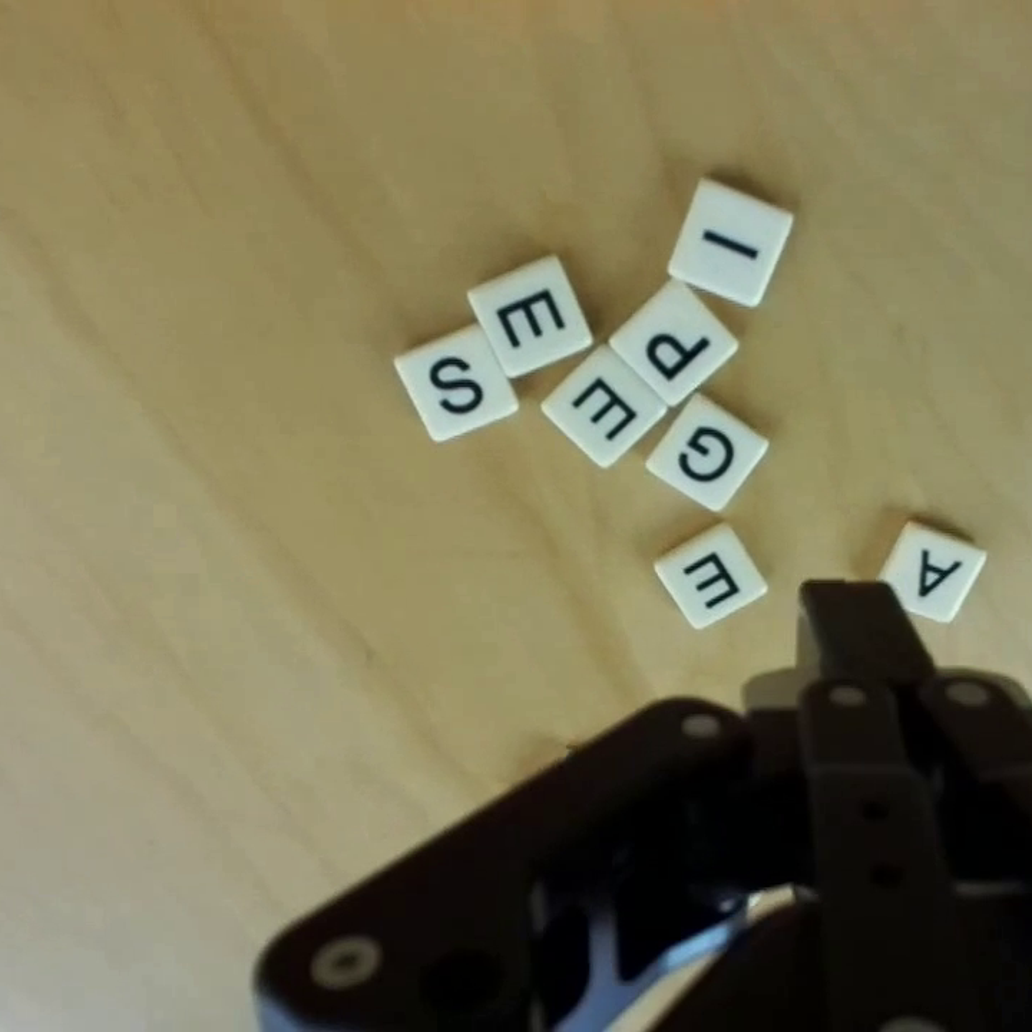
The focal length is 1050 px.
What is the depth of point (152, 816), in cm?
24.6
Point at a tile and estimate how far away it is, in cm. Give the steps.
Location: (938, 572)
Edge pixels: (891, 553), (969, 592)
Size in the image = √((969 - 891)² + (592 - 553)²) = 87 px
Real size ≈ 2.0 cm
Distance from the camera = focal length · real size / size in the image = 1050 · 2.0 / 87 = 24.1 cm
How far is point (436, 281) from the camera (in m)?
0.202
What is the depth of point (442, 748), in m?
0.242
